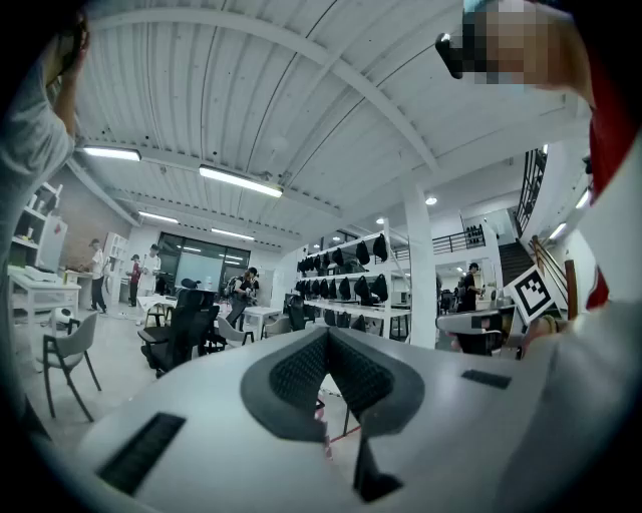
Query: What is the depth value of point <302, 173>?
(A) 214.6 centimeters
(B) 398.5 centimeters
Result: A
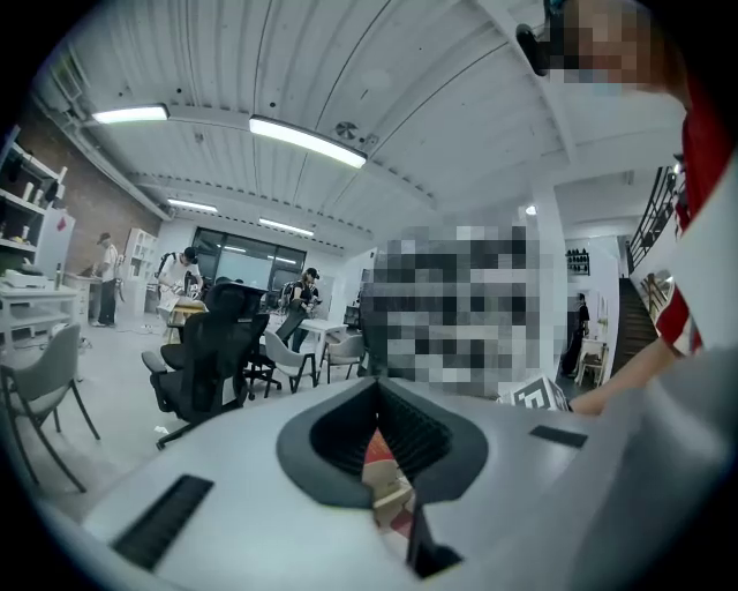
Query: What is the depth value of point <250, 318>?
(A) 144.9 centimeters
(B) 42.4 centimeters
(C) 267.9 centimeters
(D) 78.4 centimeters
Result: D
